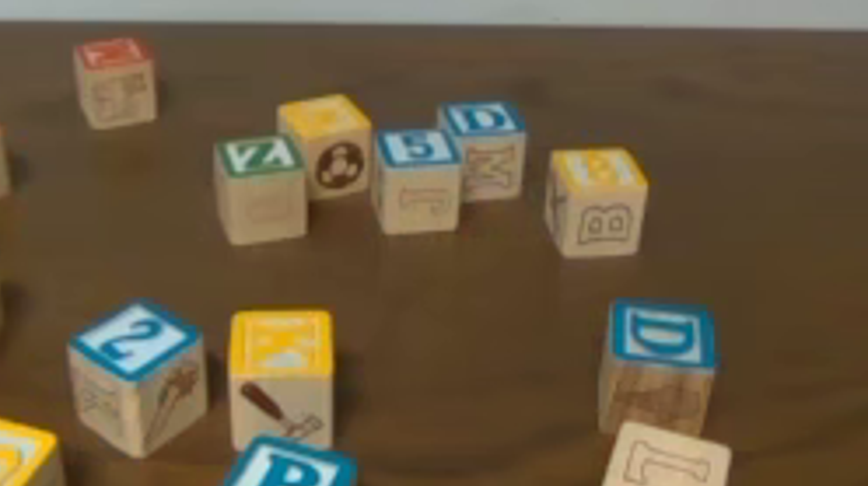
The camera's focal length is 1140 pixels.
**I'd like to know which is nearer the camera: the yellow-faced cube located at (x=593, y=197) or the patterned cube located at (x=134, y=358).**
patterned cube

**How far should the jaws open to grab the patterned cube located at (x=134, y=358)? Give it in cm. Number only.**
4.3

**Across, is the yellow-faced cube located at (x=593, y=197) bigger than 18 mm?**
yes

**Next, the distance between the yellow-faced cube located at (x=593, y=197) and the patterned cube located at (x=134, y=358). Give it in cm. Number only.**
18.5

